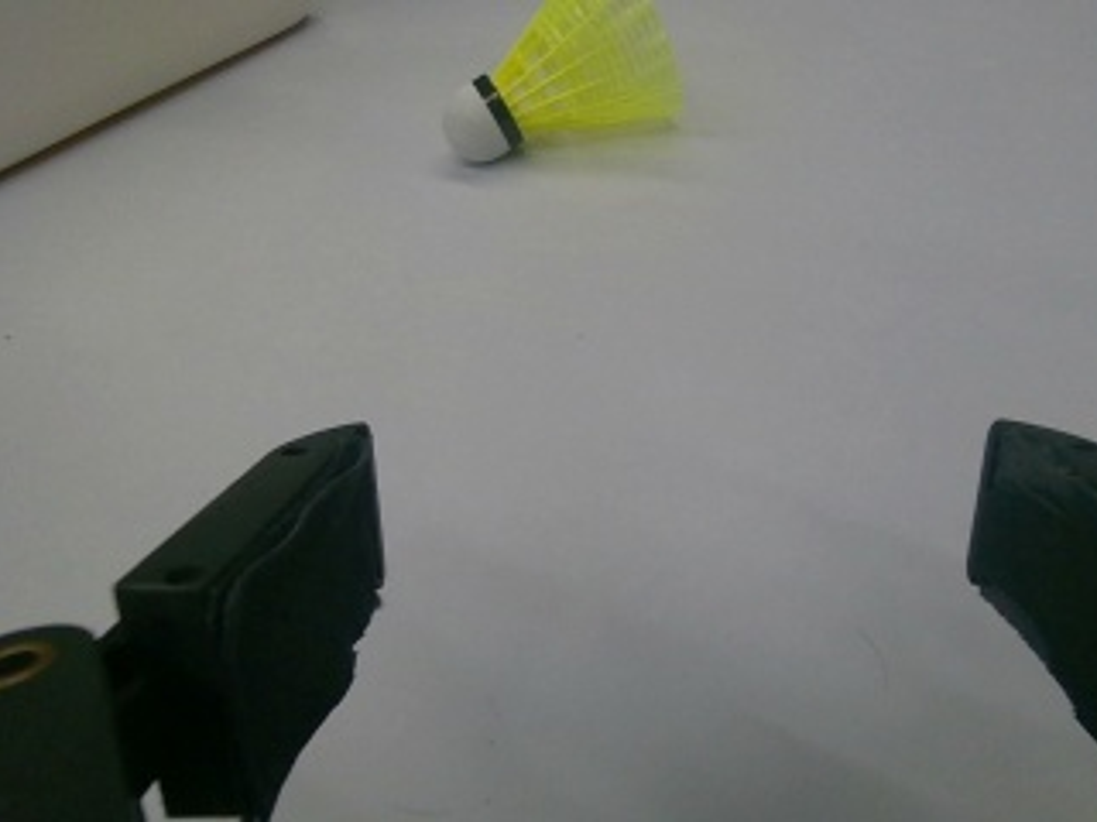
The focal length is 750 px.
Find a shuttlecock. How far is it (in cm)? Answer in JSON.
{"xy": [584, 77], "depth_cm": 25.7}
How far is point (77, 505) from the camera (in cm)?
17.6
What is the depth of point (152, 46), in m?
0.333
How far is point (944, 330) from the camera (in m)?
0.192
